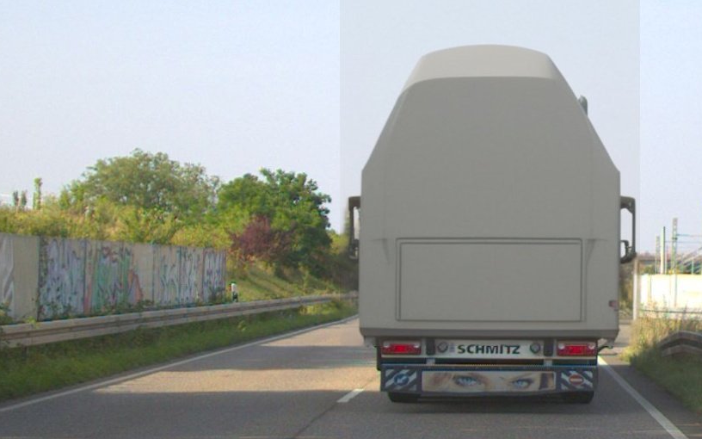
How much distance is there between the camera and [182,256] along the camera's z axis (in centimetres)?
7563

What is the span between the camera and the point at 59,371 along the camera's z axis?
3787cm

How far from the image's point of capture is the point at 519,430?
28.0m

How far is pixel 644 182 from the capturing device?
30728 mm

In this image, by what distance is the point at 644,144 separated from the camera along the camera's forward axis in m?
30.8

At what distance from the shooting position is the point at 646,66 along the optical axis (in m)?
30.7

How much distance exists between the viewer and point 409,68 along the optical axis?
30612mm
